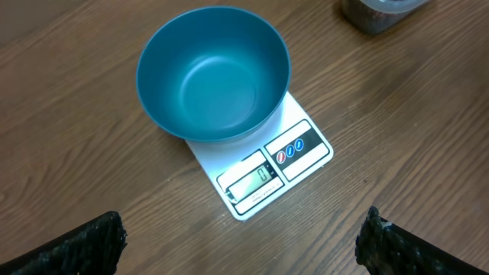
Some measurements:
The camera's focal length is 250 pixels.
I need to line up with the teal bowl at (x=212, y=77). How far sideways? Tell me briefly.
About 1.7 inches left.
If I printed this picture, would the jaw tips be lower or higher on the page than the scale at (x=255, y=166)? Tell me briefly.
In the picture, the jaw tips appear lower than the scale at (x=255, y=166).
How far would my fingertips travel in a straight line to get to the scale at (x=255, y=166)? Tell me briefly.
It measures 8.6 inches.
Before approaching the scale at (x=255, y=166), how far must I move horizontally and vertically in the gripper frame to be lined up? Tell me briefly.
Shift 0.5 inches right and 3.9 inches down.
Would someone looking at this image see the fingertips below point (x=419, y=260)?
No.
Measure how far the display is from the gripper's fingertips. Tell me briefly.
Approximately 8.4 inches.
